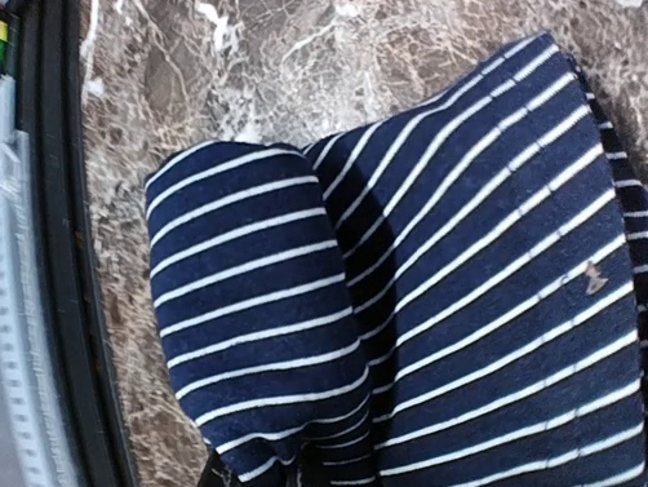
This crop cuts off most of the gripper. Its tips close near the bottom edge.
The sideways and vertical offset from the gripper's axis to the underwear located at (442, 305) is 0.035 meters right and 0.043 meters up.
The underwear located at (442, 305) lies ahead of the gripper tips, along the gripper axis, by 0.007 meters.
